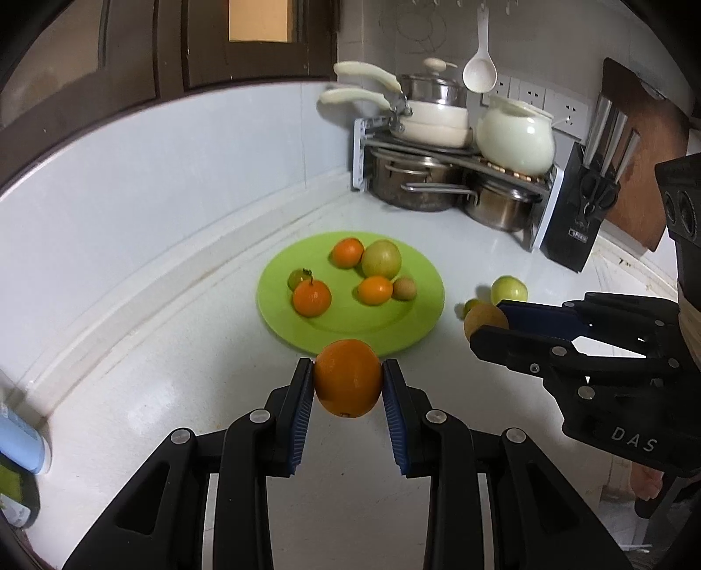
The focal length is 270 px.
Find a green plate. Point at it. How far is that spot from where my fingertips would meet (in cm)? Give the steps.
Where the fingertips would meet: pixel (347, 367), depth ≈ 13.1 cm
Green plate: pixel (390, 327), depth ≈ 27.3 cm
Ahead = object depth - fingertip depth = 27.3 - 13.1 = 14.2 cm
Right of the fingertips ≈ 4.4 cm
Down from the fingertips ≈ -0.4 cm
Total distance = sqrt(ahead^2 + right^2 + down^2) = sqrt(14.2^2 + 4.4^2 + (-0.4)^2) = 14.9 cm
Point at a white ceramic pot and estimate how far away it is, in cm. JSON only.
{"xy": [515, 137], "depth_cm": 31.0}
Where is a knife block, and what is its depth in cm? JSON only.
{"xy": [568, 242], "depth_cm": 36.3}
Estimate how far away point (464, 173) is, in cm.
47.8
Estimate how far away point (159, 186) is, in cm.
24.5
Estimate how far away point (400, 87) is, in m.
0.369
